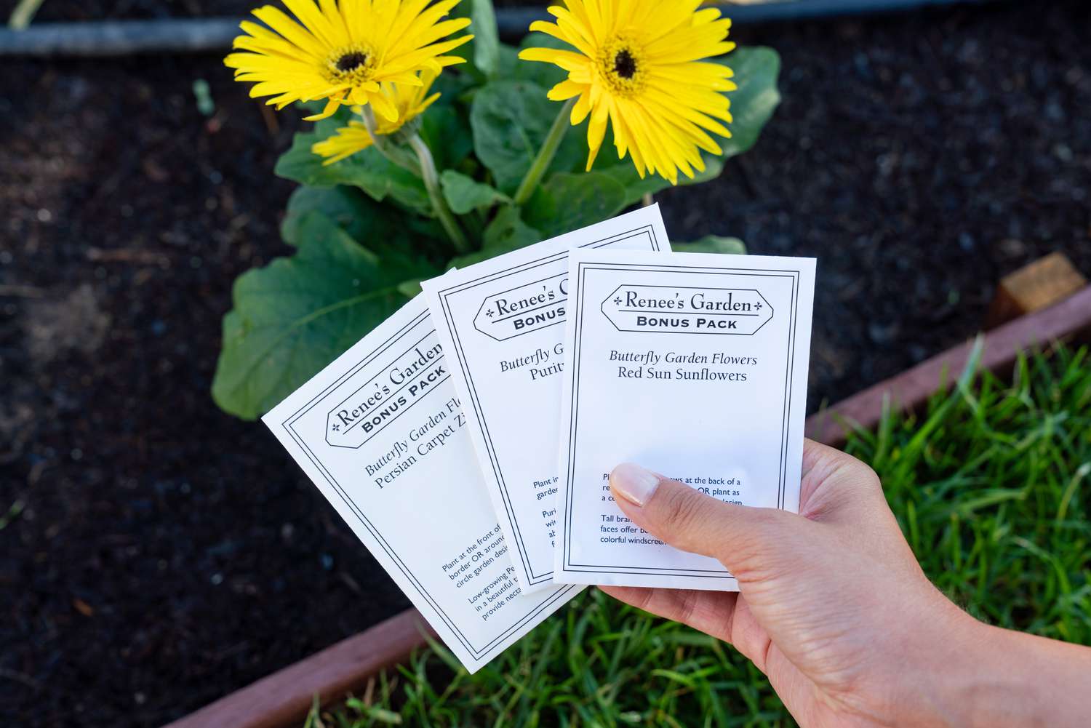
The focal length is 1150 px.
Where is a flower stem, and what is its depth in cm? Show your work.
Pixel: (438, 194)
Edge pixels: (412, 134), (462, 254)
Size in pixels = sqrt((462 - 412)^2 + (254 - 134)^2) = 130 px
Actual size ≈ 4.7 cm
Depth = focal length * actual size / size in pixels = 1150 * 4.7 / 130 = 41.6 cm
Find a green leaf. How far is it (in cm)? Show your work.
Pixel: (303, 316)
Edge pixels: (212, 394), (384, 254)
Size in pixels = sqrt((384 - 212)^2 + (394 - 254)^2) = 222 px
Actual size ≈ 8.6 cm
Depth = focal length * actual size / size in pixels = 1150 * 8.6 / 222 = 44.5 cm
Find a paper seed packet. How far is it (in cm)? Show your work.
Pixel: (678, 401)
Edge pixels: (612, 584), (726, 257)
Size in pixels = sqrt((726 - 612)^2 + (584 - 257)^2) = 346 px
Actual size ≈ 11.3 cm
Depth = focal length * actual size / size in pixels = 1150 * 11.3 / 346 = 37.6 cm
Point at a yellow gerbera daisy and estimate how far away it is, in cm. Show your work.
Pixel: (383, 126)
Edge pixels: (322, 161), (436, 74)
Size in pixels = sqrt((436 - 322)^2 + (161 - 74)^2) = 143 px
Actual size ≈ 4.6 cm
Depth = focal length * actual size / size in pixels = 1150 * 4.6 / 143 = 37.0 cm
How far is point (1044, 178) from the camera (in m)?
0.605
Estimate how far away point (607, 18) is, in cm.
34.8
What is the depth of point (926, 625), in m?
0.344
